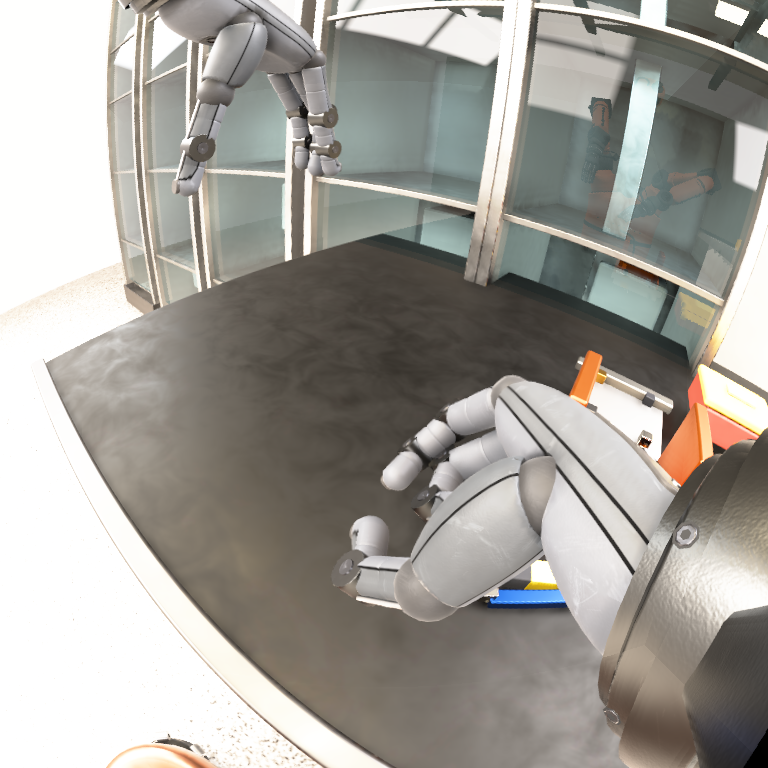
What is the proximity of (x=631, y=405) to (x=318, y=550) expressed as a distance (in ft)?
1.424

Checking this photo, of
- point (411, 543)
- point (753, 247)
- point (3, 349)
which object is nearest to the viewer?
point (411, 543)

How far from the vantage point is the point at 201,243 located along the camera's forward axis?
1548 mm

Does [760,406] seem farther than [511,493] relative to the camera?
Yes

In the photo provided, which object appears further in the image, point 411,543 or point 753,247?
point 753,247

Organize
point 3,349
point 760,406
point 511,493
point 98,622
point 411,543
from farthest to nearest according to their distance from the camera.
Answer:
point 3,349 > point 98,622 > point 760,406 > point 411,543 > point 511,493

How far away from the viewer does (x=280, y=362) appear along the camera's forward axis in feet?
1.758

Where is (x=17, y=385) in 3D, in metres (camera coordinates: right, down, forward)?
(-2.183, 0.009, 1.563)

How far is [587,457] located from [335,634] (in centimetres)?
26.8

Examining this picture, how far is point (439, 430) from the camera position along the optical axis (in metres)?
0.152

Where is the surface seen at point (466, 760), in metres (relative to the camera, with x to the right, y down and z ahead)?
(0.058, 0.262, 0.173)

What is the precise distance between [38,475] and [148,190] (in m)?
1.539

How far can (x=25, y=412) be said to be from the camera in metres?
1.415

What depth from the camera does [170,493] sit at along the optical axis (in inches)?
13.28

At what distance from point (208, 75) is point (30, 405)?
2276 mm

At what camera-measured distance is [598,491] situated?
60mm

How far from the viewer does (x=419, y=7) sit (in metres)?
0.589

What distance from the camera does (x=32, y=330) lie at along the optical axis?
2.049 meters

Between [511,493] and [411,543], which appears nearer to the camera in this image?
[511,493]

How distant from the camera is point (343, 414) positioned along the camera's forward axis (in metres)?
0.460

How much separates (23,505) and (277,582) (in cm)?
159.2

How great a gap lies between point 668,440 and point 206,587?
0.613 m

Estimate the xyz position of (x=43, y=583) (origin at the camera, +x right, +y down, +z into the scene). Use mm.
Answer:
(-1155, 677, 818)
